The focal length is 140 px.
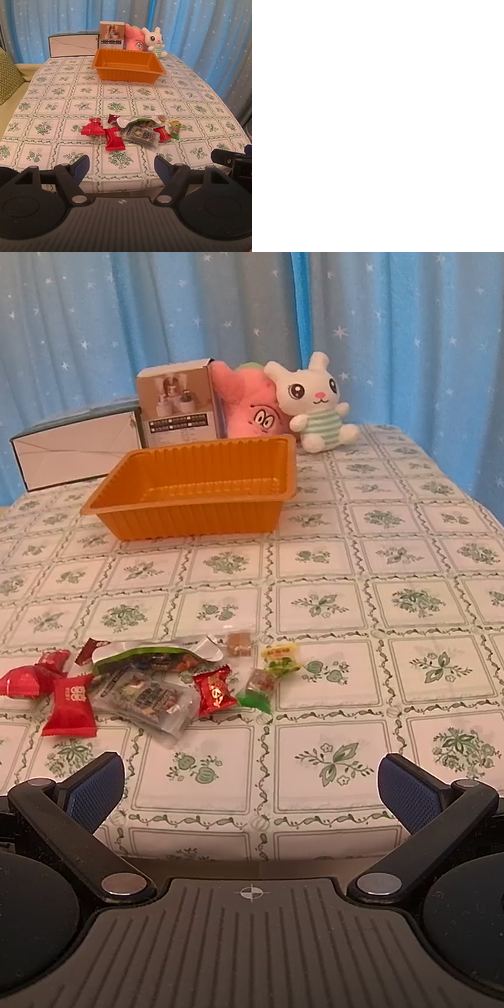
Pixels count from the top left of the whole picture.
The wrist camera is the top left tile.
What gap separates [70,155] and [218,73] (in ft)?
4.22

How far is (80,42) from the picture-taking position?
64.6 centimetres

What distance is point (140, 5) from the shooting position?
26.87 inches

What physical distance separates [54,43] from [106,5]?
489 mm

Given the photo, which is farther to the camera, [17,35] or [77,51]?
[17,35]

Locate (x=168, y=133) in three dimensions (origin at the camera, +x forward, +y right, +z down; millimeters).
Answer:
(385, 117, 21)

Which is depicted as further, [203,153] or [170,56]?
[170,56]

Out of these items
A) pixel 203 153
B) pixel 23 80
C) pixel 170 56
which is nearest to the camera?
pixel 203 153

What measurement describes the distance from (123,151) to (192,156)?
7.04 inches

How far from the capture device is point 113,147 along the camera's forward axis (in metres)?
0.32

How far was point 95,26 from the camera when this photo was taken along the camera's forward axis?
2.948ft

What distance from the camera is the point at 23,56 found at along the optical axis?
106.1cm

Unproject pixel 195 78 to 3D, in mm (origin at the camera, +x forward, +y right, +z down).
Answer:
(655, 355, -243)

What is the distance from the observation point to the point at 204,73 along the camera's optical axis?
1.00 metres

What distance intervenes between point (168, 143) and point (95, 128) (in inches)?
7.44

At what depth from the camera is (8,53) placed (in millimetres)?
969

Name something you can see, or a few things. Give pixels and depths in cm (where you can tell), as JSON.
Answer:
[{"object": "small printed carton", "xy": [112, 35], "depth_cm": 65.9}, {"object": "white cardboard box", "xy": [73, 46], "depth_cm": 65.6}, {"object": "ribbed orange plastic tray", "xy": [128, 67]}, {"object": "white plush rabbit", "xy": [155, 42], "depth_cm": 68.6}, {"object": "glossy green-and-white floral tablecloth", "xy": [58, 93], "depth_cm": 45.7}, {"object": "pink plush toy", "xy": [135, 42], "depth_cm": 70.9}]

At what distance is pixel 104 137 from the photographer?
0.35 m
